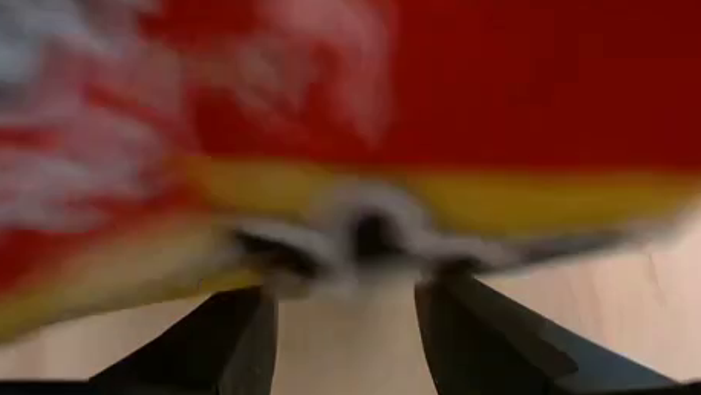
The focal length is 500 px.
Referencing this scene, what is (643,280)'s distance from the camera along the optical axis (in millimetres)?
129

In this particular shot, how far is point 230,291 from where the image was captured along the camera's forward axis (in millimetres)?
85

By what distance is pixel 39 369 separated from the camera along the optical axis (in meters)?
0.113

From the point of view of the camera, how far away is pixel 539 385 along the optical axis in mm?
65

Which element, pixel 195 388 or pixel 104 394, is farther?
pixel 195 388

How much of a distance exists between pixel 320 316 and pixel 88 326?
57mm

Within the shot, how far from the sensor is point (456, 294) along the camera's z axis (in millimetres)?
88

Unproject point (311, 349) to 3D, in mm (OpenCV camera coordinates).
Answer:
(-10, 36, 119)

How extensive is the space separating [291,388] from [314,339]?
1.3cm

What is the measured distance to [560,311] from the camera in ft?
0.413

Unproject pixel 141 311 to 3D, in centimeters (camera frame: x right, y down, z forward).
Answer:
(-5.1, 2.8, 11.7)

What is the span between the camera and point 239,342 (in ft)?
0.219

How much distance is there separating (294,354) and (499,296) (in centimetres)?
5.3

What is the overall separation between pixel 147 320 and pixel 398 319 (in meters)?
0.061

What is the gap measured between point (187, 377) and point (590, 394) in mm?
45

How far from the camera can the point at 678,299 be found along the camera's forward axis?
5.07 inches

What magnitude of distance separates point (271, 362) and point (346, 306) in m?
0.031

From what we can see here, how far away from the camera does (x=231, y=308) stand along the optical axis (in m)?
0.077

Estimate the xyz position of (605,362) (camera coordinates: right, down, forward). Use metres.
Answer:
(0.032, 0.021, 0.066)
